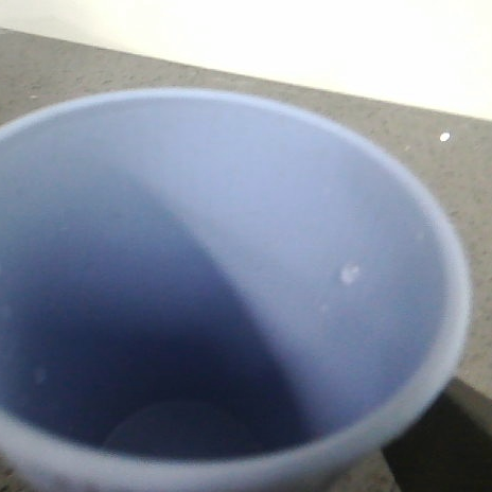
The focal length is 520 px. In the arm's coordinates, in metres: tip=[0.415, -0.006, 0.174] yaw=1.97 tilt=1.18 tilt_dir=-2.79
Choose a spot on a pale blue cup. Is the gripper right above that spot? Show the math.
Pale blue cup: at (174, 287)
Where the gripper would land: (187, 480)
Error right in the picture ≈ -0.007 m
Error up in the picture ≈ 0.027 m
Picture right, in the arm's axes = (cos(yaw), sin(yaw)) = (cos(1.97), sin(1.97)) = (-0.389, 0.921)
Picture up, in the arm's axes = (-sin(yaw), cos(yaw)) = (-0.921, -0.389)
Move = error right × picture right + error up × picture up = -0.007 × (-0.389, 0.921) + 0.027 × (-0.921, -0.389) = (-0.022, -0.017) m
Target = tip + move = (0.415, -0.006) + (-0.022, -0.017) = (0.393, -0.023) m
Distance to move = √((-0.022)² + (-0.017)²) = 0.028 m
Lined up (within 0.02 m)? 0.028 ≥ 0.02, so no
